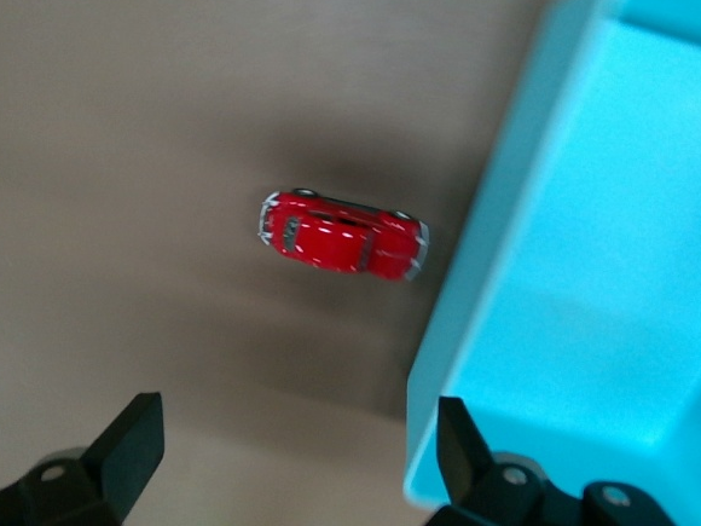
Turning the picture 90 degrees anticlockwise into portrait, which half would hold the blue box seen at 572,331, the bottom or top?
top
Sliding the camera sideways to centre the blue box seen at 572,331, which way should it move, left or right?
right
